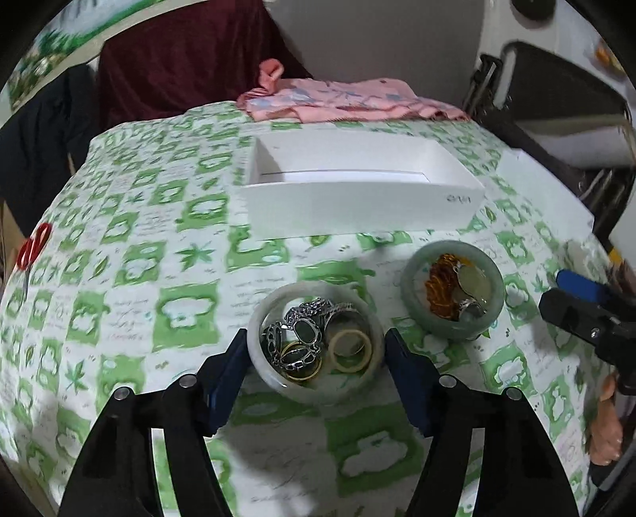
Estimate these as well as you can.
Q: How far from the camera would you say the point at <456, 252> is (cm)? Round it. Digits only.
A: 15
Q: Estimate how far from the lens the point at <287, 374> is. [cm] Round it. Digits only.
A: 11
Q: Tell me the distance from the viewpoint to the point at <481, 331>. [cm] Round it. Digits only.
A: 12
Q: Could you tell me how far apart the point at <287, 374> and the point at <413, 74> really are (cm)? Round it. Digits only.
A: 93
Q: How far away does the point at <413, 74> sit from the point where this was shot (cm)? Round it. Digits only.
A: 59
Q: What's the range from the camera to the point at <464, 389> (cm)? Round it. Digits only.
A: 7
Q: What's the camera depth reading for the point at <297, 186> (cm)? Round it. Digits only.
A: 14
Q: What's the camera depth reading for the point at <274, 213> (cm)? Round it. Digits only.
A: 15
